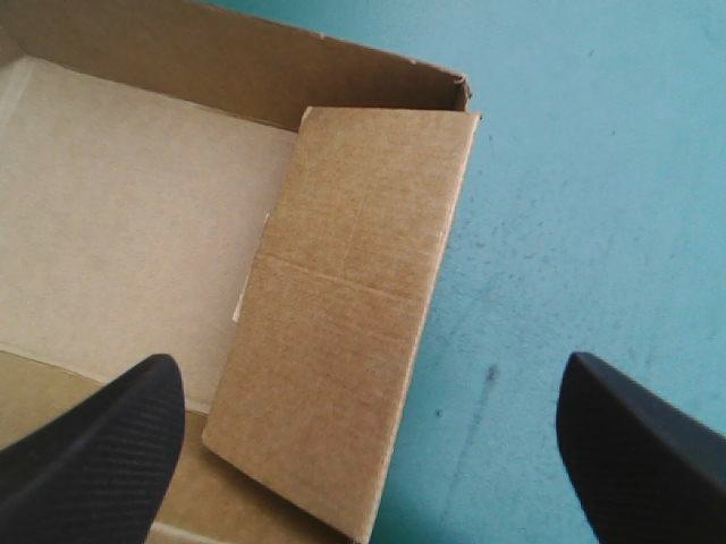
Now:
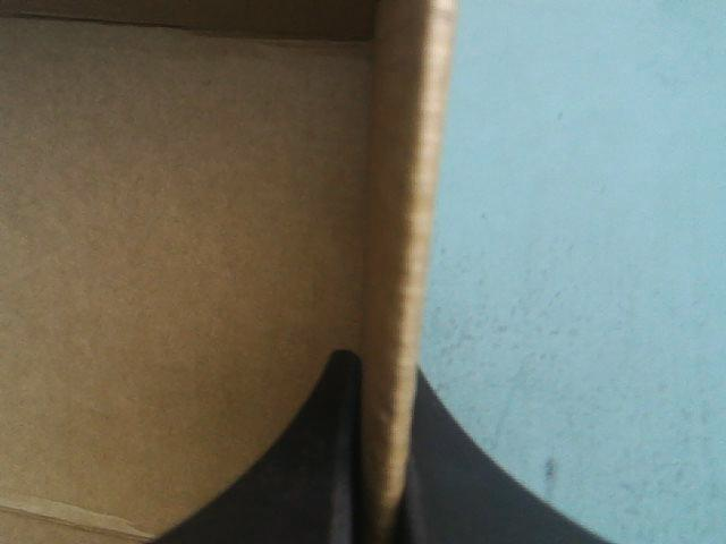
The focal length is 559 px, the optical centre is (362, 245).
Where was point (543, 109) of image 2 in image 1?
[576, 42]
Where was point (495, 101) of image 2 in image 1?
[529, 26]
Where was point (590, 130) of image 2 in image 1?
[617, 72]
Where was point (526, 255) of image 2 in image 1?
[520, 182]
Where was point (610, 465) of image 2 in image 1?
[548, 382]
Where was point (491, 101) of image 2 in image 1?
[525, 25]
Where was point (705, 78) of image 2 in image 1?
out of view
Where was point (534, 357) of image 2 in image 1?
[503, 276]
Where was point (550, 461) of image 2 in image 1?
[493, 368]
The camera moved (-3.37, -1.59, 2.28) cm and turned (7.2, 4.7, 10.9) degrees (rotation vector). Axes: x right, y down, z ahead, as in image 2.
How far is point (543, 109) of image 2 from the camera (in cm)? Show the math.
Match in image 1: (576, 42)
Lens distortion: small
With the camera's turn undone = (576, 42) rotated by (-7.2, -4.7, -10.9) degrees = (485, 92)
Disparity in x = 485 - 543 = -58 px
Pixels from centre = 485 - 362 = 123 px
Depth = (focal length · move right - pixels from centre · move ahead) / disparity = (559 · (-3.37) - 123 · 2.28) / (-58) = (-1883.83 - 280.44) / (-58) = -2164.27 / (-58) = 37.3 cm
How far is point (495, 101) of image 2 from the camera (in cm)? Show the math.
Match in image 1: (529, 26)
Lens distortion: small
With the camera's turn undone = (529, 26) rotated by (-7.2, -4.7, -10.9) degrees = (439, 85)
Disparity in x = 439 - 495 = -56 px
Pixels from centre = 439 - 362 = 77 px
Depth = (focal length · move right - pixels from centre · move ahead) / disparity = (559 · (-3.37) - 77 · 2.28) / (-56) = (-1883.83 - 175.56) / (-56) = -2059.39 / (-56) = 36.8 cm
